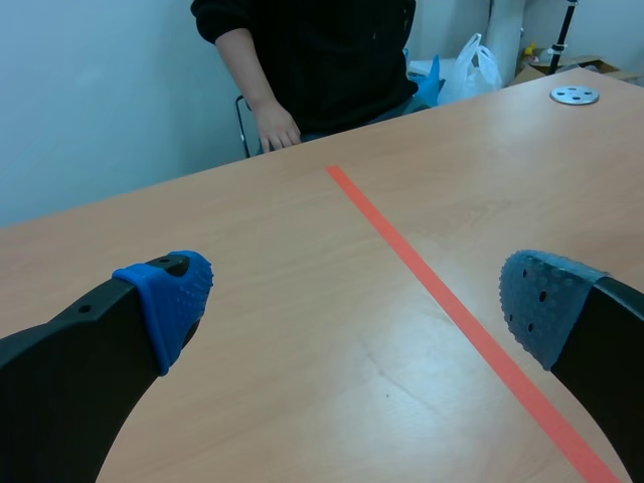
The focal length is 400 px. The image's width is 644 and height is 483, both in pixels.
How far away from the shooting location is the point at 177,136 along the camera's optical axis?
37.89 inches

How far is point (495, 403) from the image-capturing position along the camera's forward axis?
30.4 cm

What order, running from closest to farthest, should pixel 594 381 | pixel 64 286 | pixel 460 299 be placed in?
pixel 594 381 → pixel 460 299 → pixel 64 286

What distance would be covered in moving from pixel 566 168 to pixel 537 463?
408 millimetres

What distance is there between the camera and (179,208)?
21.14 inches

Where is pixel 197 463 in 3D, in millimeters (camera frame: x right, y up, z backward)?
(-95, -159, -290)

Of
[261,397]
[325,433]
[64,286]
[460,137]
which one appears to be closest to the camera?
[325,433]

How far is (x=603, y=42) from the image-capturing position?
2082 millimetres

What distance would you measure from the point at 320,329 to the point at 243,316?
7.9 centimetres

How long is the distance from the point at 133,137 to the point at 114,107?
75mm

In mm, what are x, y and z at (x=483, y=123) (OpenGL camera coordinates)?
(259, 206, -645)

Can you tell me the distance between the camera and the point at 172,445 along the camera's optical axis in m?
0.301

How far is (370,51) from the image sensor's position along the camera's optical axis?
0.820 meters

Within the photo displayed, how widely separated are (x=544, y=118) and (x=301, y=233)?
0.465 m

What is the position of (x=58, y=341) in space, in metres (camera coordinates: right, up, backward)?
(-0.045, -0.016, -0.067)

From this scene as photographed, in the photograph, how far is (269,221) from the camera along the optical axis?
1.635 ft

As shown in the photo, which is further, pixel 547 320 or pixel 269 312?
pixel 269 312

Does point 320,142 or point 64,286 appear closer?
point 64,286

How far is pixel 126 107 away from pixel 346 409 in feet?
2.726

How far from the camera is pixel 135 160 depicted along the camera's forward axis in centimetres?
91.8

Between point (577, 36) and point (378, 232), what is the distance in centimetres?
235.6

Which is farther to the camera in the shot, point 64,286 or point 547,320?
point 64,286

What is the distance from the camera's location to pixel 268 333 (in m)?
0.371
